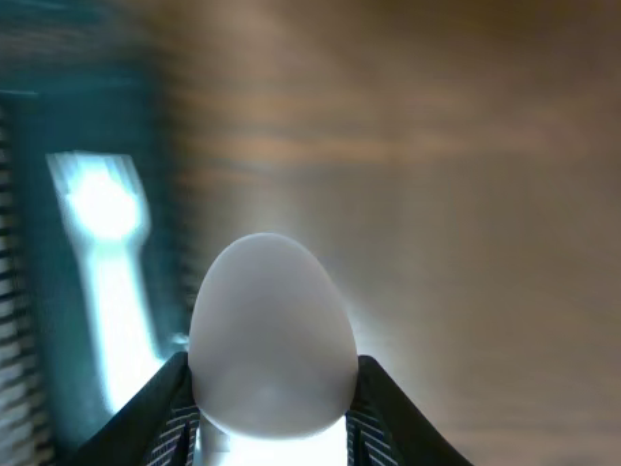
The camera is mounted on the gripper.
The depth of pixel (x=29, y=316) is 25 centimeters.
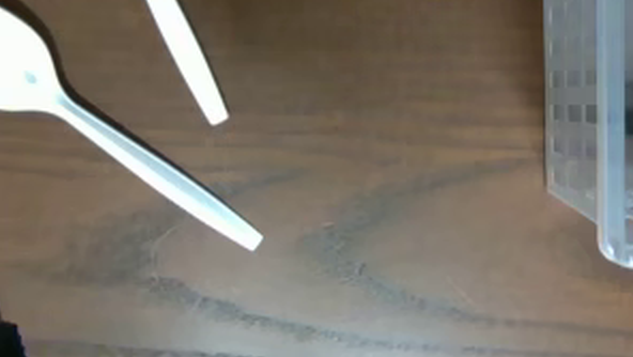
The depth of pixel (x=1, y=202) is 30 centimeters.
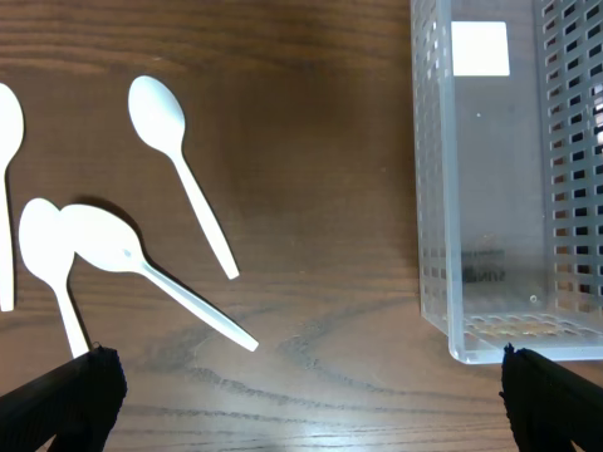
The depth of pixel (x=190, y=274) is 30 centimeters.
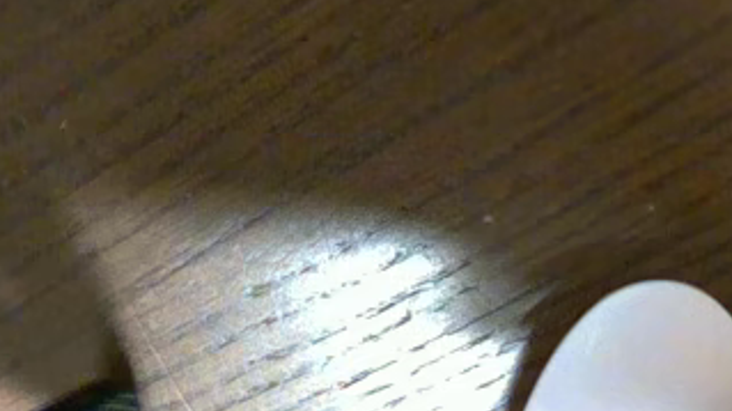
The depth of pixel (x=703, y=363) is 9 centimeters.
